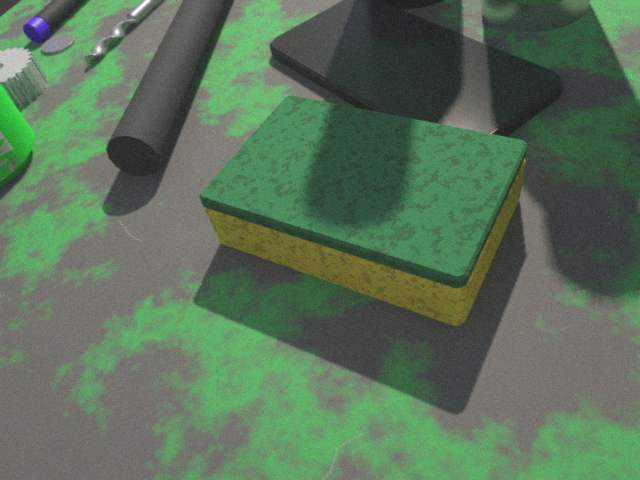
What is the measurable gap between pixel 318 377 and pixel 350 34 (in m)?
0.203

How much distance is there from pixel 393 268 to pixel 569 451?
72 millimetres

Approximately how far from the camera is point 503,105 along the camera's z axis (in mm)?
247

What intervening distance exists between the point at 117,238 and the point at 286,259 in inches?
3.30

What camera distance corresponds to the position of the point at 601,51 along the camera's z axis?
0.274 metres

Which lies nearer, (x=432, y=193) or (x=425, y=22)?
(x=432, y=193)

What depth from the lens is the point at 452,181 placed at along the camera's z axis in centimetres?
19.3

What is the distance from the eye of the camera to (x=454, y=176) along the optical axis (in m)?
0.195

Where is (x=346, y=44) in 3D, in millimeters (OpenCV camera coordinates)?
(14, -106, 302)

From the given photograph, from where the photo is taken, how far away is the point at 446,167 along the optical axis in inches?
7.80

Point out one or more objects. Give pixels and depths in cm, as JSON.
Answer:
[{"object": "phone", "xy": [416, 68], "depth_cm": 27.7}, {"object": "coin", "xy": [57, 44], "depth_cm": 37.6}]

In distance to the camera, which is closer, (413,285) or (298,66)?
(413,285)

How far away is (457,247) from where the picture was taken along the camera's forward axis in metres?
0.174

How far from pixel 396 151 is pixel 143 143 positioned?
0.118 meters

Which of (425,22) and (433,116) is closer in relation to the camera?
(433,116)

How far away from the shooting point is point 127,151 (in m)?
0.257

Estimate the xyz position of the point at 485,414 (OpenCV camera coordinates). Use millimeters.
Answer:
(50, 53, 167)

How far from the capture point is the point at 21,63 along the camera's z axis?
330 mm
